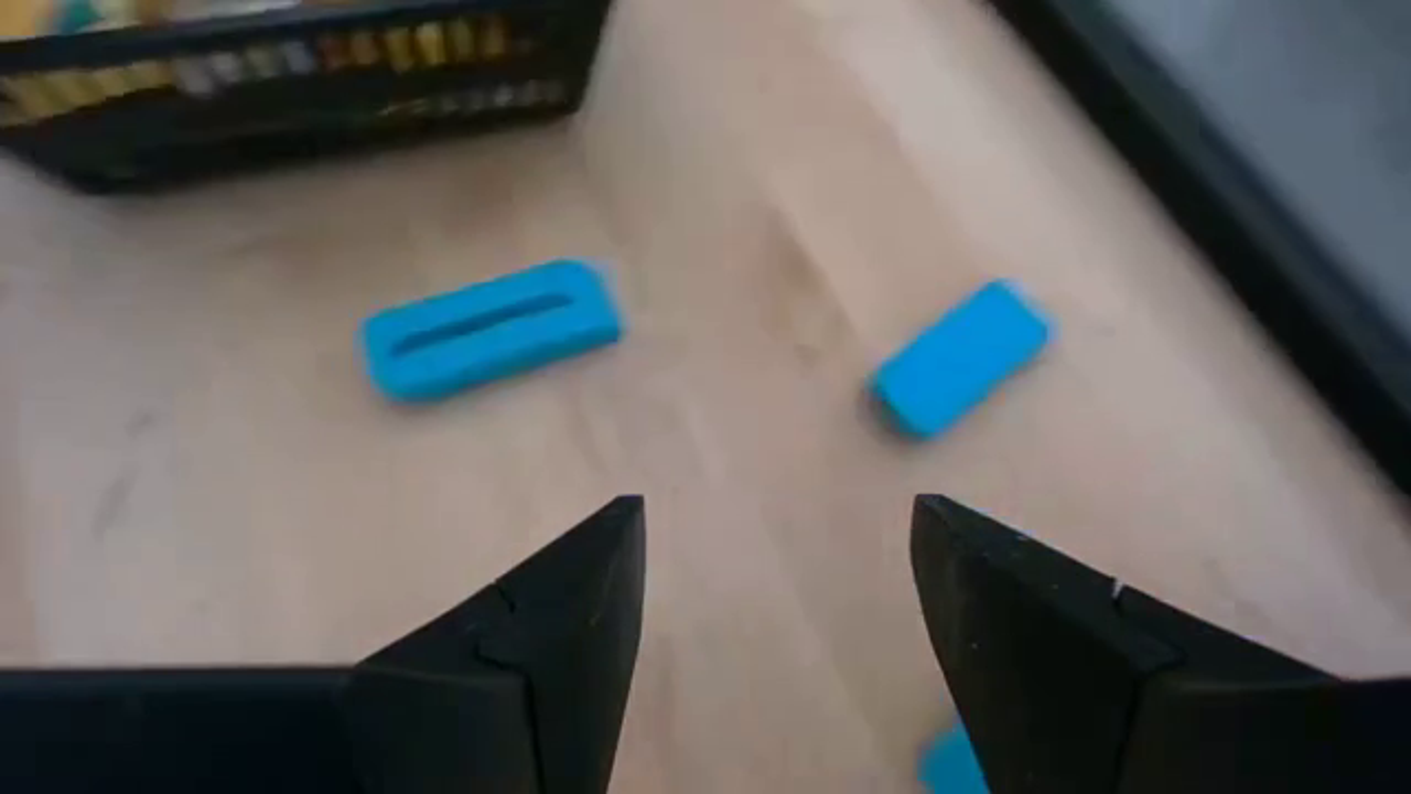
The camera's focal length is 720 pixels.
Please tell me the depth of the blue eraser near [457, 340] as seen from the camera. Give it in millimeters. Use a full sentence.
Measured from the camera, the blue eraser near [457, 340] is 169 mm away.
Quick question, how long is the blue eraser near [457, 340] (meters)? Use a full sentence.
The object referred to as the blue eraser near [457, 340] is roughly 0.058 m long.
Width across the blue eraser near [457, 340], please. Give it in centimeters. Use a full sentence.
The width across the blue eraser near [457, 340] works out to 2.3 cm.
